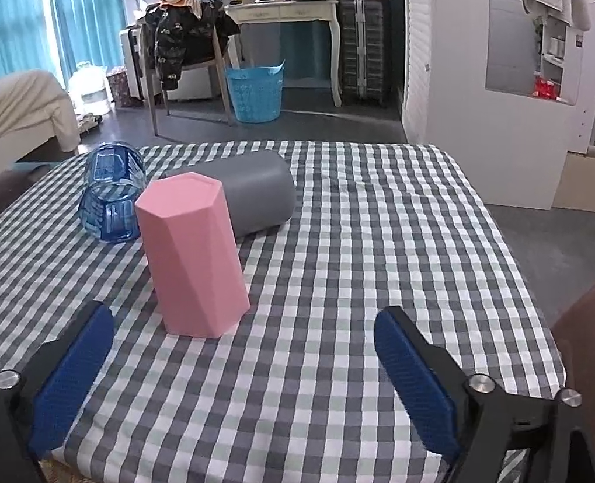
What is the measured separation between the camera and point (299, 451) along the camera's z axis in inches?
6.63

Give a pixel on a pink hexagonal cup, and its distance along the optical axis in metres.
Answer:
[196,262], 0.199 metres

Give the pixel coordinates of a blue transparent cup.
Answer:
[112,195]

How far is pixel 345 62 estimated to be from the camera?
208.8 centimetres

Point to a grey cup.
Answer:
(251, 192)

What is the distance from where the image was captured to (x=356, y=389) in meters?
0.200

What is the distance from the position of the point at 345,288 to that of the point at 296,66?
102.51 inches

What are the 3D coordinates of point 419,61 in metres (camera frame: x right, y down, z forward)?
(0.514, -0.701, 1.262)

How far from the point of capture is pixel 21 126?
1182mm

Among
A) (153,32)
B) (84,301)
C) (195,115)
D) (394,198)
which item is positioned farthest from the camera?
(195,115)

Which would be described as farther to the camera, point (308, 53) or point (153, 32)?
point (308, 53)

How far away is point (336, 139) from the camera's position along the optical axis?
5.985ft

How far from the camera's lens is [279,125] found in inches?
78.40

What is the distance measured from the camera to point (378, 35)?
6.279ft

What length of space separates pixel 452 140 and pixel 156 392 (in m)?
1.217

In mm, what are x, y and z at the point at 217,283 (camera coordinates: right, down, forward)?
(-48, 26, 215)

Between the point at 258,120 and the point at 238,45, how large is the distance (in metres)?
0.796

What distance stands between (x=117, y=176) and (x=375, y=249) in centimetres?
23.5

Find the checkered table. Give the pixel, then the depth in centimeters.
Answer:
[362, 283], 27.2 centimeters

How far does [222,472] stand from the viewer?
156 millimetres

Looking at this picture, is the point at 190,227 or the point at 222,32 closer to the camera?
the point at 190,227
